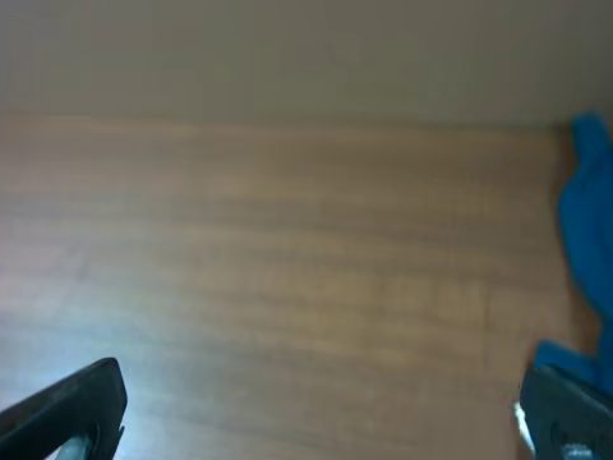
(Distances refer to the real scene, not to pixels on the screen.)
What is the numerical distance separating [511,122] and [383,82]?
0.194m

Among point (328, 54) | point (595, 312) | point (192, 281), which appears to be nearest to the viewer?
point (595, 312)

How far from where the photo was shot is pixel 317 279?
1.450 feet

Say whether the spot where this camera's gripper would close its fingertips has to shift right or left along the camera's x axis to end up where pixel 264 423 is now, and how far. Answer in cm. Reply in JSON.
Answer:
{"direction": "left", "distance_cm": 4.0}

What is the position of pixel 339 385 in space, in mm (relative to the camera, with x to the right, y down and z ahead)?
(29, 136, 361)

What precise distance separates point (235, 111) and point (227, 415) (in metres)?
0.464

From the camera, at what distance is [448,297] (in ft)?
1.337

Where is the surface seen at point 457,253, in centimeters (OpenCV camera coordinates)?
(16.6, 2.6, 44.4)

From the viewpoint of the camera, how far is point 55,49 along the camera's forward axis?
0.642 meters

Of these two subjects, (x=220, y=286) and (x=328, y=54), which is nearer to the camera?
(x=220, y=286)

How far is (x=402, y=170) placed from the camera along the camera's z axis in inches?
21.59

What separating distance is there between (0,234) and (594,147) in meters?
0.756

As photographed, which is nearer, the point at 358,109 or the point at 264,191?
the point at 264,191

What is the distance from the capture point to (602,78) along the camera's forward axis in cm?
50.5

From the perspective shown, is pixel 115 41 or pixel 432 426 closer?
pixel 432 426

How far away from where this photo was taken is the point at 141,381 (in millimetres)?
387

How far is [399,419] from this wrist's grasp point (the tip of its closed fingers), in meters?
0.277

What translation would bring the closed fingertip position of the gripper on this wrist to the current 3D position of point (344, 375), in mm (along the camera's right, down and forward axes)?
(28, 94, 272)

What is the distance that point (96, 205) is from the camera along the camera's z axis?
0.571 meters

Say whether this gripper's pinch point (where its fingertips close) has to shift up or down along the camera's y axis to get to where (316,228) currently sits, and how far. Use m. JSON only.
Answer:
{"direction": "up", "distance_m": 0.037}

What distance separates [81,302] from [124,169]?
0.236 meters

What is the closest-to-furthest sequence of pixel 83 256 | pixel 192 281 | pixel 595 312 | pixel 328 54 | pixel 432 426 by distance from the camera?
pixel 432 426 → pixel 595 312 → pixel 192 281 → pixel 83 256 → pixel 328 54

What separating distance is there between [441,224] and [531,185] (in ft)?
0.451

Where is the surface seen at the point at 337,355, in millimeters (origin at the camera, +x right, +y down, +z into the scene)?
(30, 116, 380)

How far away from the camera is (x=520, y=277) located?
16.24 inches

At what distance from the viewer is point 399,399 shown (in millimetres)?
345

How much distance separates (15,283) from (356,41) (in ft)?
1.649
